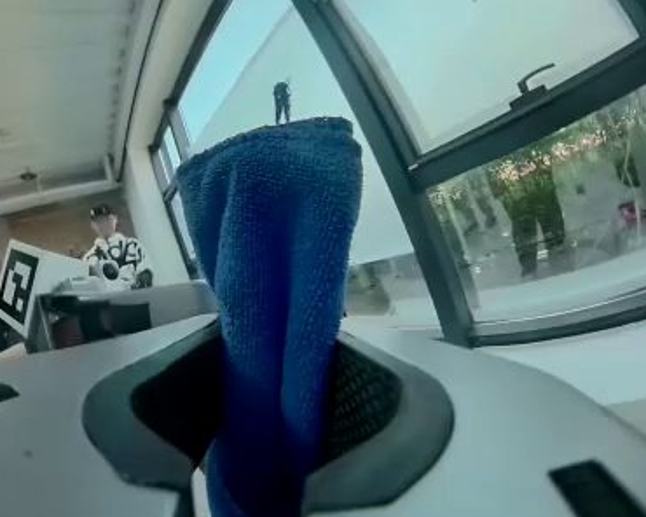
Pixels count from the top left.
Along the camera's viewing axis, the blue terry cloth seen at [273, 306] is 8.1 cm out.
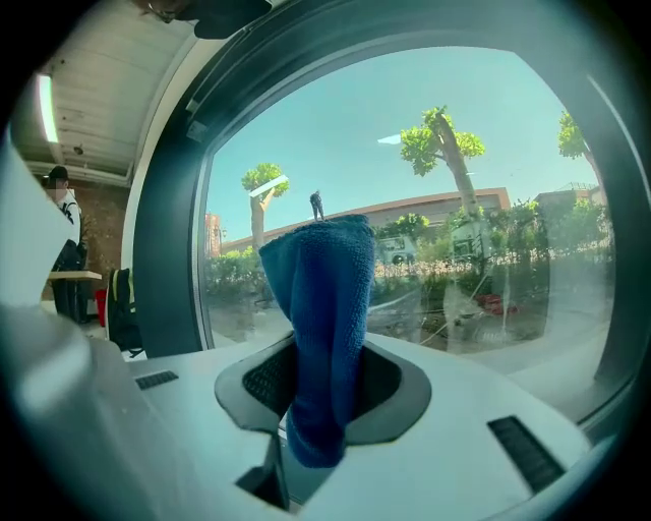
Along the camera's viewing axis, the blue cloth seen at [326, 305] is 7.3 cm out.
